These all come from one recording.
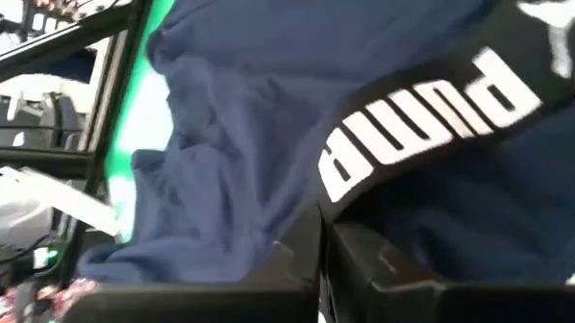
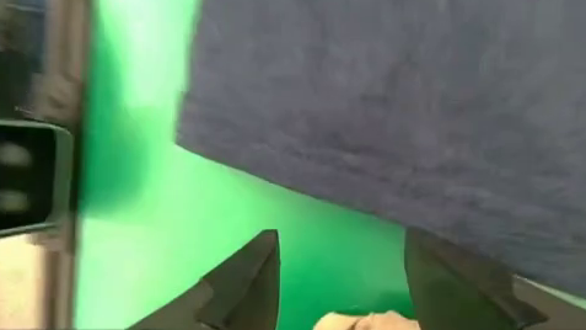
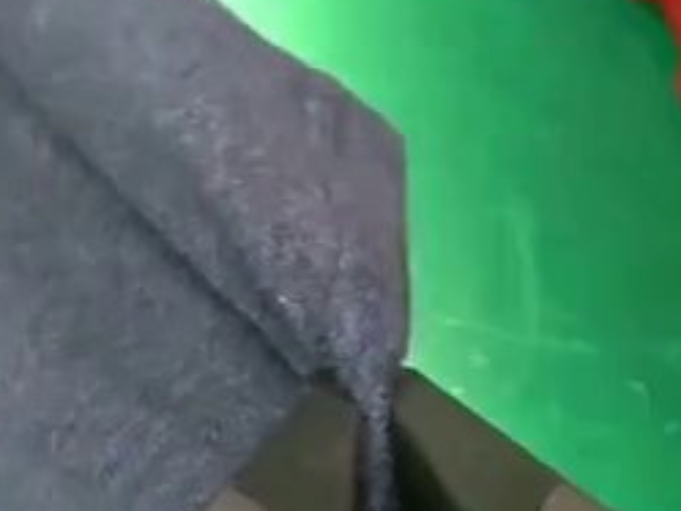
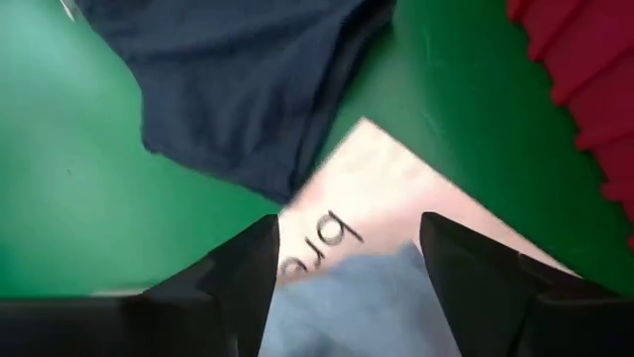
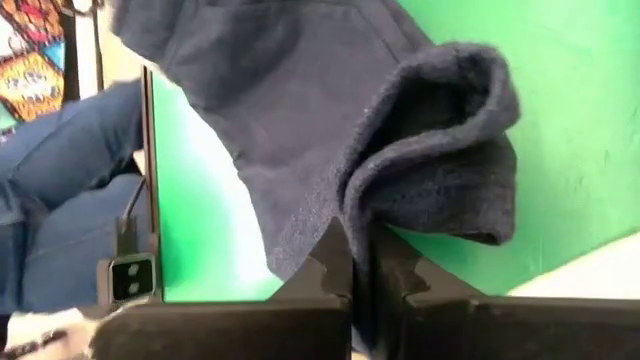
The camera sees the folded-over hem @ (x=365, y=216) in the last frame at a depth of 10.2 cm.
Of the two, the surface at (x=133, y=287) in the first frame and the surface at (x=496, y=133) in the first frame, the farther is the surface at (x=496, y=133) in the first frame.
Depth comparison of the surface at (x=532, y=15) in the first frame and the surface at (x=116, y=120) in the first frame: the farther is the surface at (x=116, y=120) in the first frame.
